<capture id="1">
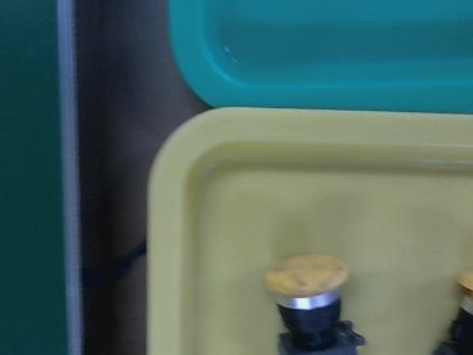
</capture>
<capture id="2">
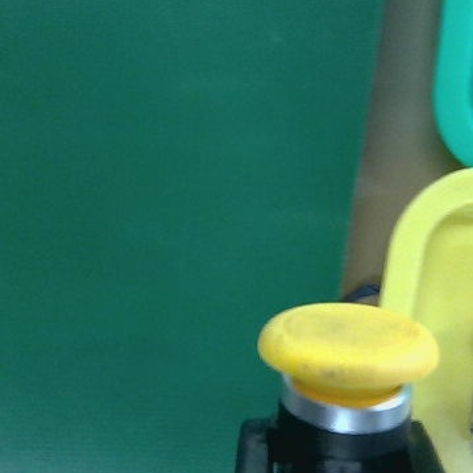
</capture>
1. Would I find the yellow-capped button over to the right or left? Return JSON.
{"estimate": "right"}
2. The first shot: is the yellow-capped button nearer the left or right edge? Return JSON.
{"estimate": "right"}
